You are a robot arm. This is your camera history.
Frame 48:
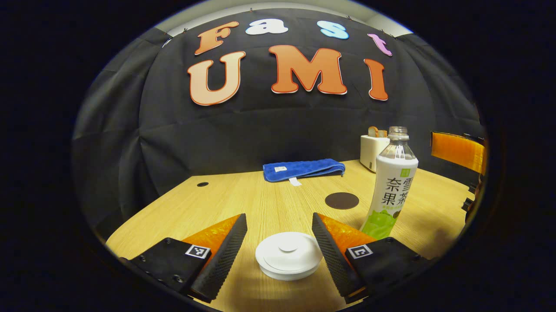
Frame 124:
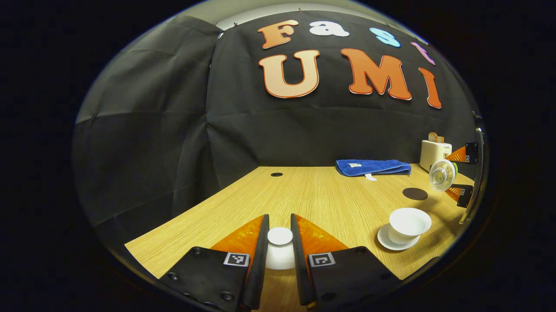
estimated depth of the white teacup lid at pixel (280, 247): 4 in
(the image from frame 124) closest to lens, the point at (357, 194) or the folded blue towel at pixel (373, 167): the point at (357, 194)
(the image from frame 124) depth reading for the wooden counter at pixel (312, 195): 16 in
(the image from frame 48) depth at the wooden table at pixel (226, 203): 16 in
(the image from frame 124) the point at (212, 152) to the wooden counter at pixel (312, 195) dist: 24 in
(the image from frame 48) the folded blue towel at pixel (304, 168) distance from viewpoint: 24 in
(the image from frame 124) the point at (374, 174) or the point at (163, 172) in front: the point at (163, 172)
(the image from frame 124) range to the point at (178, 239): 7 in
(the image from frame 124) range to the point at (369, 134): 22 in
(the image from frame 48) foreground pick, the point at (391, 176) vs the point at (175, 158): the point at (391, 176)
